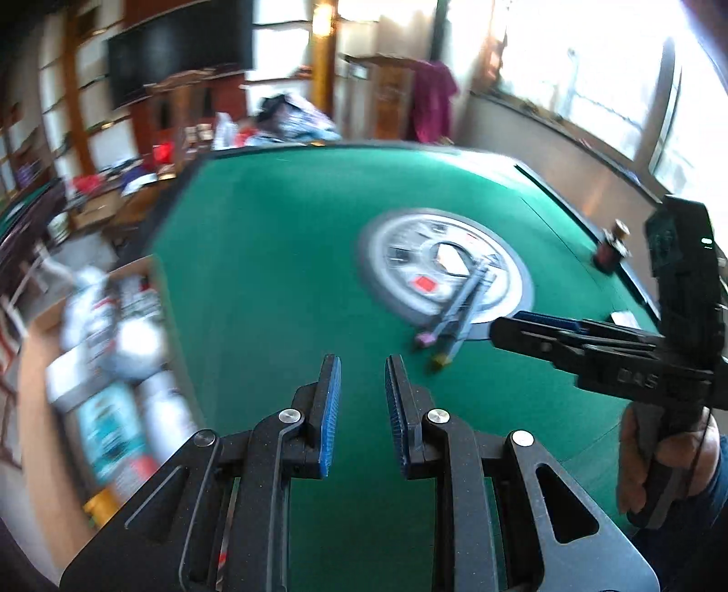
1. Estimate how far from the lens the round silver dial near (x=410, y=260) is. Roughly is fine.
~0.33 meters
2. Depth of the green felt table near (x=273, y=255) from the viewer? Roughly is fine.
~0.31 meters
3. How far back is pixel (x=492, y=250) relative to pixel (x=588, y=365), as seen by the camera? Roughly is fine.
~0.27 meters
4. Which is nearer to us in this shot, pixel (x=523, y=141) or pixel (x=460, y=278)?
pixel (x=460, y=278)
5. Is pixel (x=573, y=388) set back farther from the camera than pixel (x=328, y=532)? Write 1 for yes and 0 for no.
1
